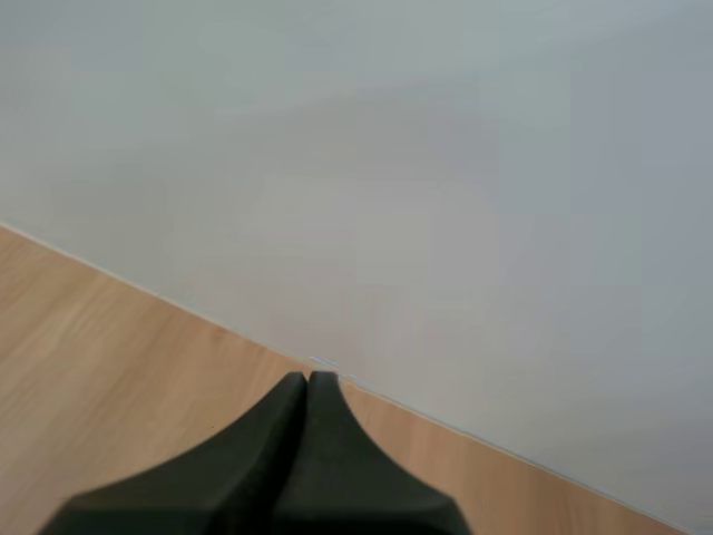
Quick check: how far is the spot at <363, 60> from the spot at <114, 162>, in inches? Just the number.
8.3
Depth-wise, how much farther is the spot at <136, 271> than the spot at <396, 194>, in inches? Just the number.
6.0
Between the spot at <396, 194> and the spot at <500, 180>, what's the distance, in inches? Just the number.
2.4
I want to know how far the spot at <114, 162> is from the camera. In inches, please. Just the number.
12.4
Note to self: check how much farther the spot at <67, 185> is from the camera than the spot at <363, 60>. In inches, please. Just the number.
5.6
